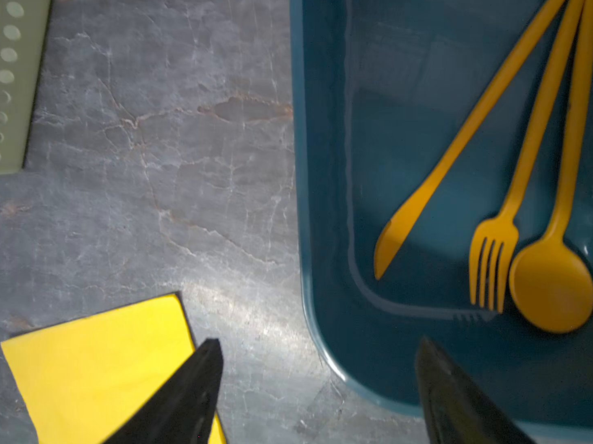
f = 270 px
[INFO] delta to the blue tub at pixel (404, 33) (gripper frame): 2 inches right, 4 inches up, 5 inches forward
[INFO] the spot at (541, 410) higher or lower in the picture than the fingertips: lower
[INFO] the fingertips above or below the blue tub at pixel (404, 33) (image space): below
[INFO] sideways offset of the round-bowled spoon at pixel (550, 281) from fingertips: 5 inches right
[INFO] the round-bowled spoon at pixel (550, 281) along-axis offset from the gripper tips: 2 inches
